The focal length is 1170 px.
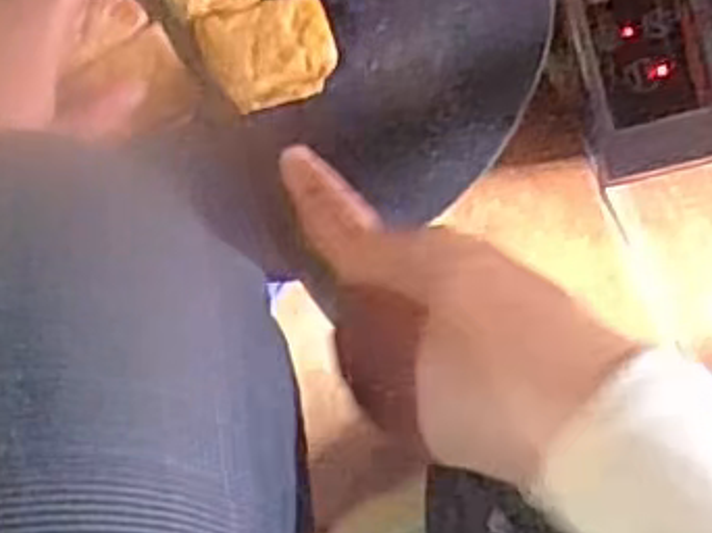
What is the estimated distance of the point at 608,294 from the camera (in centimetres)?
85.7

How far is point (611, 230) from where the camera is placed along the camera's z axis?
0.85 metres

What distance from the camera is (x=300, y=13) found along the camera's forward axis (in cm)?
51.4

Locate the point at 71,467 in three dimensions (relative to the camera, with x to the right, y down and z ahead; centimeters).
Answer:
(-6.9, 4.9, 27.8)

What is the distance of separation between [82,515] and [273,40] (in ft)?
0.92

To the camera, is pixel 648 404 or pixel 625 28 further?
pixel 625 28

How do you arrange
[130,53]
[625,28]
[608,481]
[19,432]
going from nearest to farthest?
[19,432]
[608,481]
[130,53]
[625,28]

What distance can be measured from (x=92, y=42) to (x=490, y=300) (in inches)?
8.67

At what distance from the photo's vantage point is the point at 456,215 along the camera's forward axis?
86.0 cm

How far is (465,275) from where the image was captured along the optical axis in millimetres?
379

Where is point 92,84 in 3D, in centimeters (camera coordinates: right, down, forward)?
(-11.1, -7.7, 48.6)

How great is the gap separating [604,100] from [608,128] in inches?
0.72

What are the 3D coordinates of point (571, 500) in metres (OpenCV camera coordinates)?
(0.059, 0.065, 0.336)

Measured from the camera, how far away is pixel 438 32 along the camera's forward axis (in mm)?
554

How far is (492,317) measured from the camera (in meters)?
0.37

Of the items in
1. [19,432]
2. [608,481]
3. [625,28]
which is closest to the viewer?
[19,432]

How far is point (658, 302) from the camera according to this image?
853 mm

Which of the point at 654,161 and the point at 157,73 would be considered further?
the point at 654,161

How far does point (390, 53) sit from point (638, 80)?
11.64 inches

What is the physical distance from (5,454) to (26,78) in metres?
0.21

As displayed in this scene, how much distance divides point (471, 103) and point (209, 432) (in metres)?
0.29

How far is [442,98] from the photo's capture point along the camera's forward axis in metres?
0.55

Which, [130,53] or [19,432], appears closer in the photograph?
[19,432]
